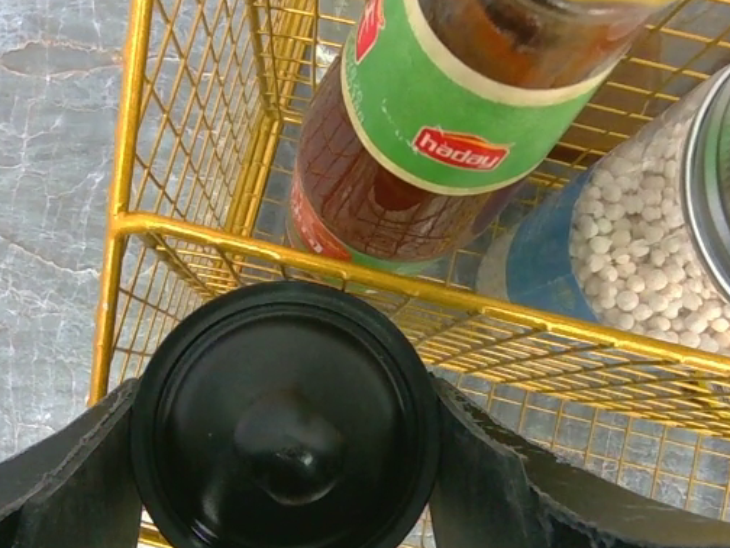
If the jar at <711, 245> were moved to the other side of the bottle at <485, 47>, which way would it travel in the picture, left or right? Left
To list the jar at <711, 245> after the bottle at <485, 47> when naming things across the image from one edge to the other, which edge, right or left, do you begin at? Left
